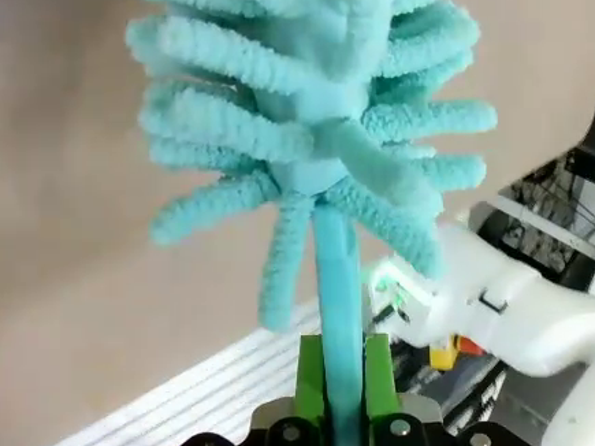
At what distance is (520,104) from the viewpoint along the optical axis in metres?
0.410

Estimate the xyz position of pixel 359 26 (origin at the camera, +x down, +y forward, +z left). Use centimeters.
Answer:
(-3.5, 8.3, -1.0)

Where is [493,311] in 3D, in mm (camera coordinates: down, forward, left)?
(99, 522, -219)

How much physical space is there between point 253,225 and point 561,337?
38.4 cm

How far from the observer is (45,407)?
0.238m

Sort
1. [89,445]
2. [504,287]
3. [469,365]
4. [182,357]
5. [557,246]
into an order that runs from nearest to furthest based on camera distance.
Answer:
[182,357] < [89,445] < [504,287] < [469,365] < [557,246]

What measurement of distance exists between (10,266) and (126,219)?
60 mm

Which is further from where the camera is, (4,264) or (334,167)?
(4,264)

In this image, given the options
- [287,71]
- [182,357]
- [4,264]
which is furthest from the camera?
[182,357]

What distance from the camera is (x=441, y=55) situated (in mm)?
99

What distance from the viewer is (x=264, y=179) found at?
0.349 feet

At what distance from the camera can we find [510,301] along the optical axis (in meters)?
0.514

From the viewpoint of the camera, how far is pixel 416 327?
2.057 feet

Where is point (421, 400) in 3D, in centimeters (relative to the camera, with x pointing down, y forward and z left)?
(4.4, 11.4, -3.0)

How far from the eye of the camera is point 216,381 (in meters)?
0.545

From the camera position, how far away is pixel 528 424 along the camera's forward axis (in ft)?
8.522

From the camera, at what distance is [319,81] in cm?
9.1

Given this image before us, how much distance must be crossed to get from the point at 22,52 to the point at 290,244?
5.42 inches

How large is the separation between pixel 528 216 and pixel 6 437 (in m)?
1.894

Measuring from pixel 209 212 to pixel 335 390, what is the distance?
0.173 ft

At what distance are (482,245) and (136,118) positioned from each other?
0.483 meters

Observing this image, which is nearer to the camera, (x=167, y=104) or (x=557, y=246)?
(x=167, y=104)

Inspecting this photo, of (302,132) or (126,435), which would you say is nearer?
(302,132)
